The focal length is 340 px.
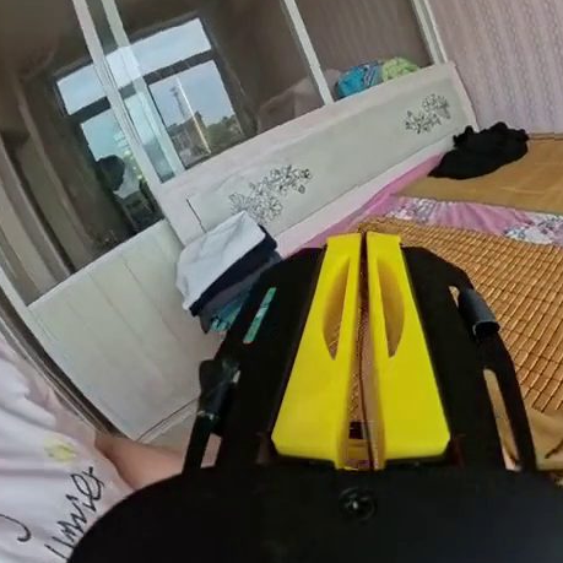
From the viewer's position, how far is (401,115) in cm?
153.1

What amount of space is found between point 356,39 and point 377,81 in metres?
0.53

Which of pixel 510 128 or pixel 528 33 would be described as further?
pixel 510 128

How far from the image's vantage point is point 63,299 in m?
1.41

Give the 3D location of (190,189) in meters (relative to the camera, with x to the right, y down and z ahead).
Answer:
(-0.372, -0.354, 1.346)

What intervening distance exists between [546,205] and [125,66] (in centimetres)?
182.1

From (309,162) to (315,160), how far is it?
31 mm

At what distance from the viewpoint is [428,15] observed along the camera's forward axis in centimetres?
147.7

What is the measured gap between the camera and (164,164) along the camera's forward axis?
1.40 metres

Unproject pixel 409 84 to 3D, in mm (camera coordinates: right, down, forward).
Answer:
(629, -1021, 1511)

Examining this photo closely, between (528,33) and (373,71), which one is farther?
(373,71)

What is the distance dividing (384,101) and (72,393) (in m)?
2.05

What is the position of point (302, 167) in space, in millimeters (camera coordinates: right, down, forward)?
(80, -490, 1447)

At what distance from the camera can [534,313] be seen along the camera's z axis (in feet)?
2.11

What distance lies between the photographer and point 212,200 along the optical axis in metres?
1.38

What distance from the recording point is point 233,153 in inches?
53.45

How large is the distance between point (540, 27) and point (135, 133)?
1.95 meters

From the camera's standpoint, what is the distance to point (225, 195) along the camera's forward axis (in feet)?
4.54

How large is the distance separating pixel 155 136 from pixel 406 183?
1191 mm

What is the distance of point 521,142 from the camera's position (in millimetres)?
1308
